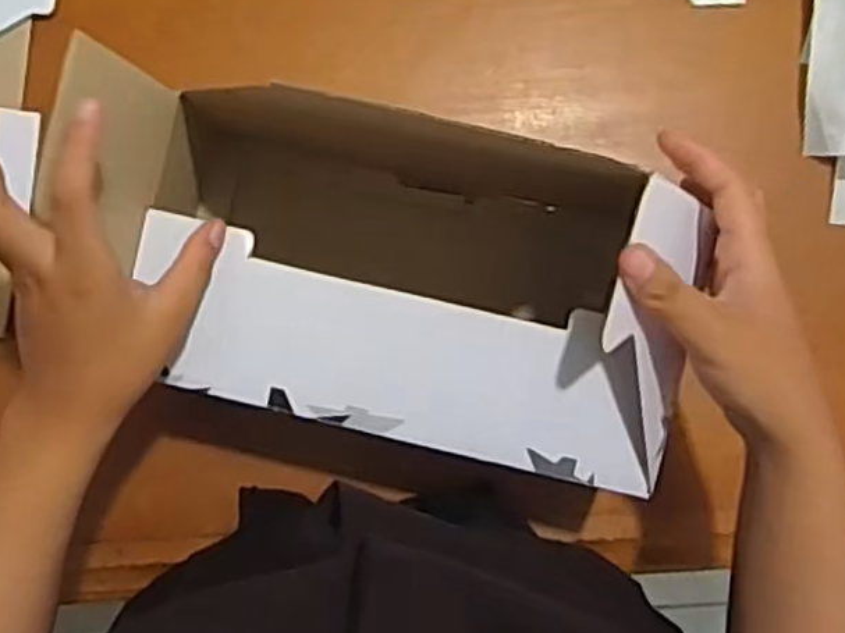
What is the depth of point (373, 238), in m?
0.427
